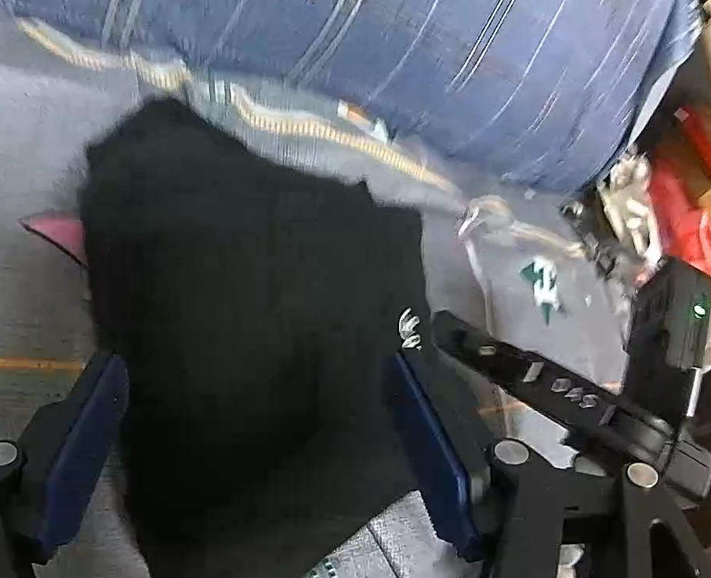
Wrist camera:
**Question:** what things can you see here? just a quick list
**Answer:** dark folded cloth, blue striped cushion, gripper jaws, patterned fabric

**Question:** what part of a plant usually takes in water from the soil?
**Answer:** the roots

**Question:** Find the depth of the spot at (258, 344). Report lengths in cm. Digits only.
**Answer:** 17.7

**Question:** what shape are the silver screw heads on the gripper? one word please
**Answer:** round

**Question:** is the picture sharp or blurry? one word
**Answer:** blurry

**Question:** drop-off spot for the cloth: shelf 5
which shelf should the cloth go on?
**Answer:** shelf 5

